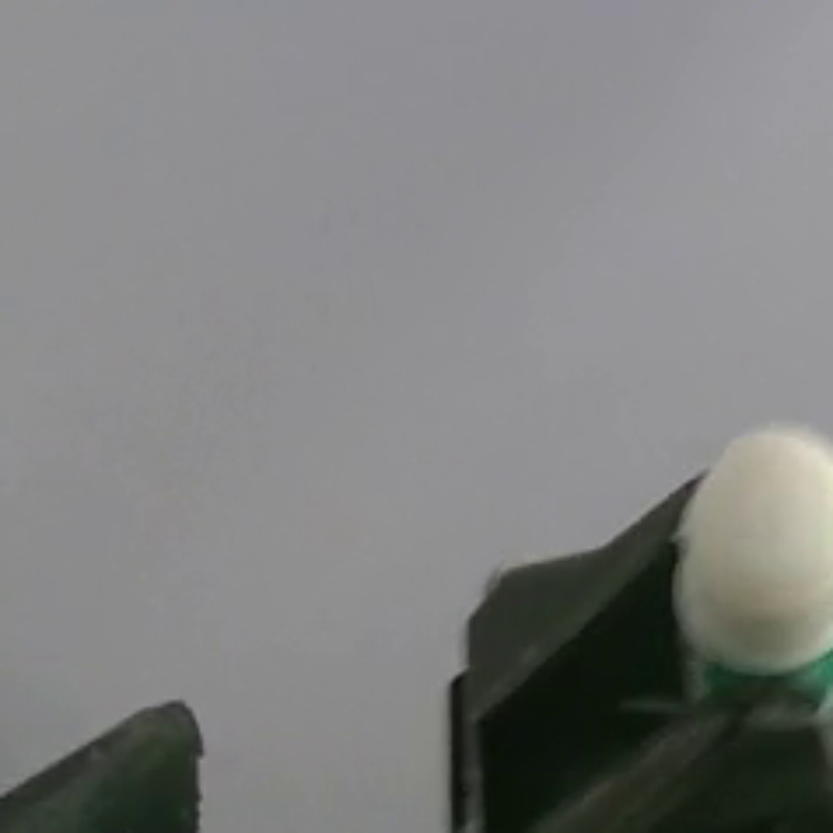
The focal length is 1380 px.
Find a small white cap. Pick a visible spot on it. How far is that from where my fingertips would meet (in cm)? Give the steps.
Where the fingertips would meet: pixel (533, 740), depth ≈ 14.9 cm
Small white cap: pixel (768, 593), depth ≈ 15.3 cm
Forward = object depth − fingertip depth = 15.3 − 14.9 = 0.4 cm
Right of the fingertips ≈ 2.6 cm
Down from the fingertips ≈ -1.6 cm
Straight-line distance = √(forward² + right² + down²) = √(0.4² + 2.6² + (-1.6)²) = 3.1 cm
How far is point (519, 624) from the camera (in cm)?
21.2
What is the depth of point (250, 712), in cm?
76.4
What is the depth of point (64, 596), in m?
0.735
